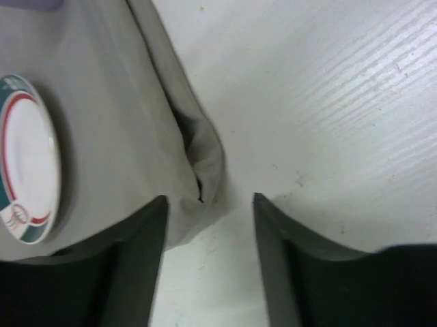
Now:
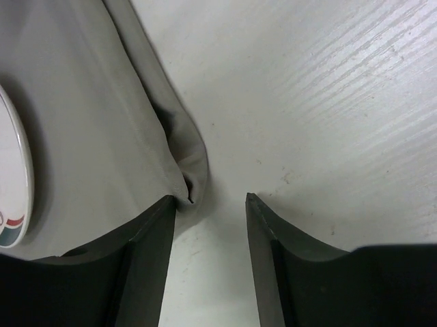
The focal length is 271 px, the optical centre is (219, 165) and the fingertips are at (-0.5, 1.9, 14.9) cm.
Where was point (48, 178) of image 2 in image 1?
[77, 179]
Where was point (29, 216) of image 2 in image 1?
[54, 215]
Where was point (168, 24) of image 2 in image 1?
[195, 40]
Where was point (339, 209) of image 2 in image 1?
[348, 210]
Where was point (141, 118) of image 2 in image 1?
[161, 126]
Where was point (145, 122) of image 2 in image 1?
[164, 129]
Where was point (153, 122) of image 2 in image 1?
[172, 129]
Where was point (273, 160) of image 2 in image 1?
[288, 165]
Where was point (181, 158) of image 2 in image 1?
[197, 161]
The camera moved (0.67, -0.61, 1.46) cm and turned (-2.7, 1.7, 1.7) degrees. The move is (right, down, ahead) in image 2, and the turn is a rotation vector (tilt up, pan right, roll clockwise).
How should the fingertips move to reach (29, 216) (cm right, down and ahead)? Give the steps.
Same point in image 1: (54, 215)
Lens distortion: small, but the shift is too small to rely on once the turn is undone
Depth ≈ 27.0 cm
Right of the camera ≈ -19.3 cm
Down from the camera ≈ 5.2 cm
From the fingertips = (right, down, depth) − fingertips = (-19.3, 5.2, 27.0) − (-0.5, 1.9, 14.9) = (-18.8, 3.3, 12.1) cm
Between the fingers? no
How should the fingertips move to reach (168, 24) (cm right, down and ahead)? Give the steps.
Same point in image 1: (195, 40)
Lens distortion: small
Without the rotation = (195, 40) rotated by (2.7, -1.7, -1.7) degrees = (182, 25)
Shift in x = 182 − 168 = 14 px
Pixels from centre = 182 − 219 = -37 px
Depth = (focal length × move right − pixels from centre × move ahead) / shift = (271 × 0.67 − (-37) × 1.46) / 14 = (181.57 − (-54.02)) / 14 = 235.59 / 14 = 16.8 cm
Right of the camera = (x − centre x) × depth / focal length = (168 − 219) × 16.8 / 271 = -3.2 cm
Down from the camera = (y − centre y) × depth / focal length = (24 − 165) × 16.8 / 271 = -8.7 cm
From the fingertips = (right, down, depth) − fingertips = (-3.2, -8.7, 16.8) − (-0.5, 1.9, 14.9) = (-2.7, -10.6, 1.9) cm
Between the fingers? no
